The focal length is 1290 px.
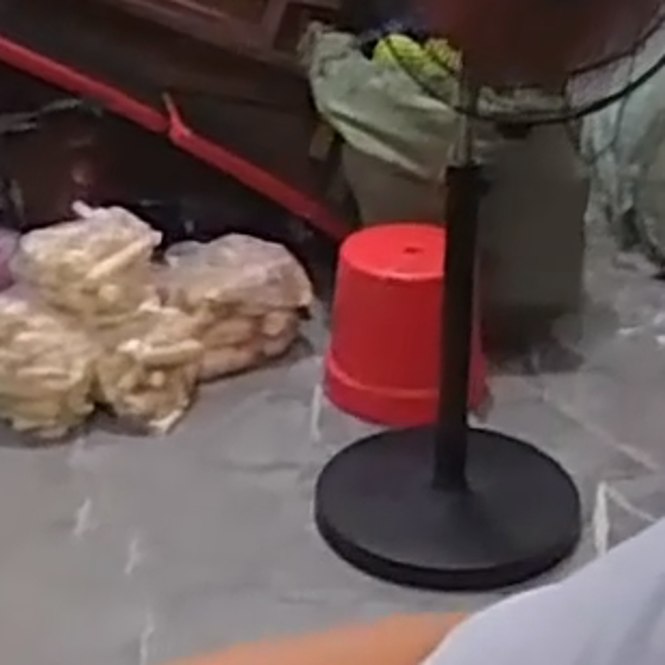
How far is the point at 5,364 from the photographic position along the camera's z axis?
2313 mm

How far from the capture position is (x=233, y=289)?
255.0 cm

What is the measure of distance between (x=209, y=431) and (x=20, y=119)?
0.769 m

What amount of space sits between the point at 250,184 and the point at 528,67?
3.637ft

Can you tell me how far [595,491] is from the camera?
216.5 centimetres

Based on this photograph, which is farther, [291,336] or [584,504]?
[291,336]

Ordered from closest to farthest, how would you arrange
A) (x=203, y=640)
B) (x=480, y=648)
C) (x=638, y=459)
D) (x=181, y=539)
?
1. (x=480, y=648)
2. (x=203, y=640)
3. (x=181, y=539)
4. (x=638, y=459)

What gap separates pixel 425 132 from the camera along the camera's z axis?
246.8cm

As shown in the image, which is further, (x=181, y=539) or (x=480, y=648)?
(x=181, y=539)

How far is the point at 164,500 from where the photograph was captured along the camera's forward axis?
2130mm

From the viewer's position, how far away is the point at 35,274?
2.334 meters

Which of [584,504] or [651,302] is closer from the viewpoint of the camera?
[584,504]

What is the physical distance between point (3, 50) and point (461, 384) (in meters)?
1.133

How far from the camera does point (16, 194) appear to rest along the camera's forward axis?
2.769m

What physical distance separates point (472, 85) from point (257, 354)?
860 millimetres

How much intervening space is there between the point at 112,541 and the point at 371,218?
866 mm

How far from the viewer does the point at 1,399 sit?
233.2cm

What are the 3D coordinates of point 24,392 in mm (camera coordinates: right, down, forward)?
(-539, 105, 2310)

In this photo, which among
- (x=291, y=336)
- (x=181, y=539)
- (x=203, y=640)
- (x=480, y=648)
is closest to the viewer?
(x=480, y=648)

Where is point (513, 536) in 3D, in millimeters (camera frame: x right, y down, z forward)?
(283, 320, 2021)

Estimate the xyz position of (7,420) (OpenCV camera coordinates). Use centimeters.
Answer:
(-57.6, 15.6, 234.2)

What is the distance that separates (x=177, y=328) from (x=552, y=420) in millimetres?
718

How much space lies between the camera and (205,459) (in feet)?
7.390
